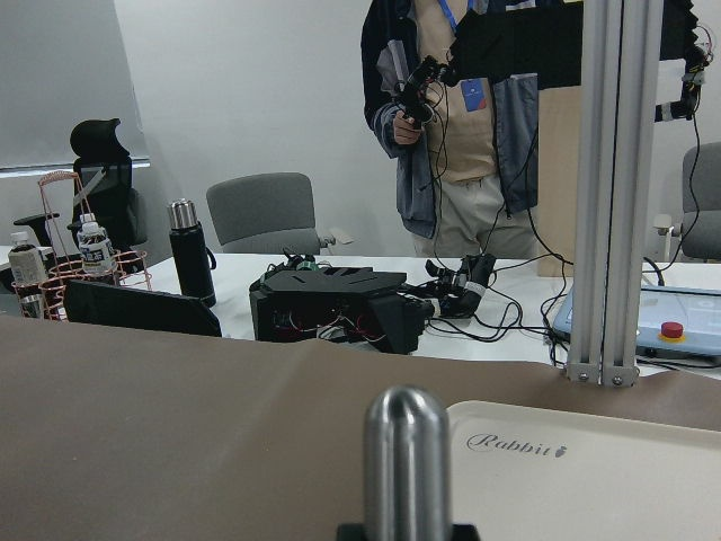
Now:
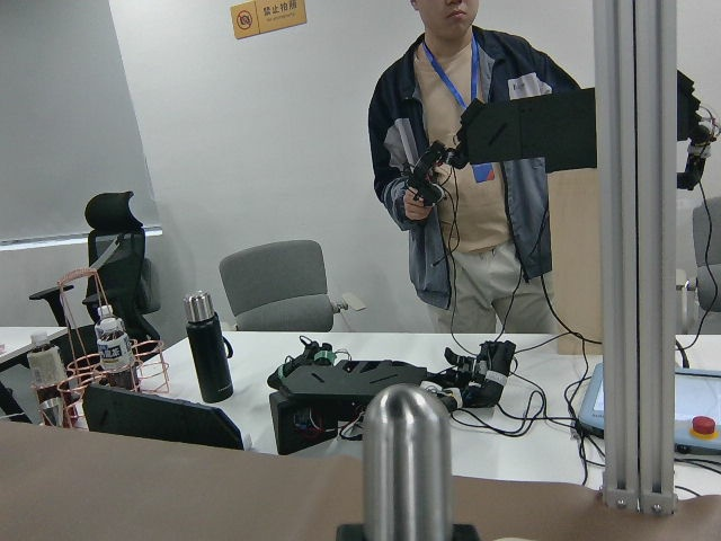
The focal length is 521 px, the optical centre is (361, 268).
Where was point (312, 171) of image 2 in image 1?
[304, 105]
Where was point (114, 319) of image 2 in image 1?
[96, 224]
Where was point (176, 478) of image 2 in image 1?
[154, 358]
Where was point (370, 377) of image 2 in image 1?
[350, 279]
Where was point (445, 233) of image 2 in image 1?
[433, 162]
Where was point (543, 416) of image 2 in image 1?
[518, 326]
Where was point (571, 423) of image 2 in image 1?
[545, 331]
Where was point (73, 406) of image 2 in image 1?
[55, 307]
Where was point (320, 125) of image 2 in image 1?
[313, 56]
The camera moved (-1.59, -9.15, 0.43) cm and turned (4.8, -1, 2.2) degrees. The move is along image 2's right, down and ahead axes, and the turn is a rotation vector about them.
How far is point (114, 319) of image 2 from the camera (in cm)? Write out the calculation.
Same point in image 1: (96, 224)
Lens distortion: small
With the camera's turn undone = (96, 224) rotated by (-4.8, 1, -2.2) degrees = (107, 278)
Shift in y = 278 − 319 = -41 px
Pixels from centre = 278 − 268 = 10 px
Depth = (focal length × move down − pixels from centre × move ahead) / shift = (521 × (-9.15) − 10 × 0.43) / (-41) = (-4767.15 − 4.3) / (-41) = -4771.45 / (-41) = 116.4 cm
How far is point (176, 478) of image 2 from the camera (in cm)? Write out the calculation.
Same point in image 1: (154, 358)
Lens distortion: small
With the camera's turn undone = (154, 358) rotated by (-4.8, 1, -2.2) degrees = (165, 411)
Shift in y = 411 − 478 = -67 px
Pixels from centre = 411 − 268 = 143 px
Depth = (focal length × move down − pixels from centre × move ahead) / shift = (521 × (-9.15) − 143 × 0.43) / (-67) = (-4767.15 − 61.49) / (-67) = -4828.64 / (-67) = 72.1 cm
